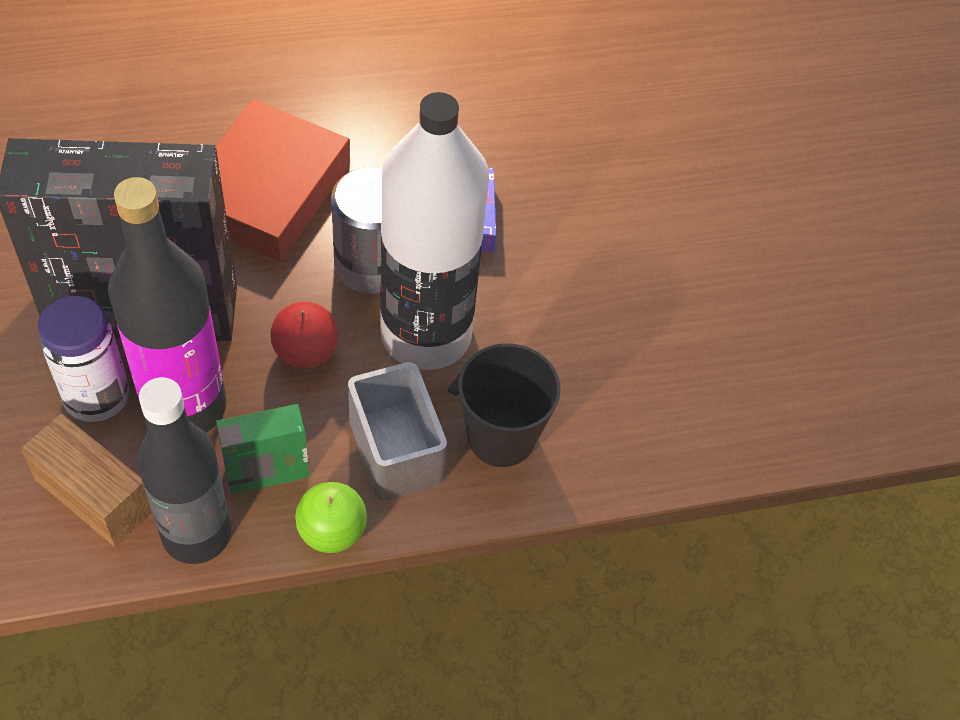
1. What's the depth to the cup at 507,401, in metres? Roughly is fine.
It's about 1.2 m away.
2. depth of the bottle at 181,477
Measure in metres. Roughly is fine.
Approximately 1.0 m.
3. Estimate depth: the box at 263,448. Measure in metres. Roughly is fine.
Roughly 1.1 m.
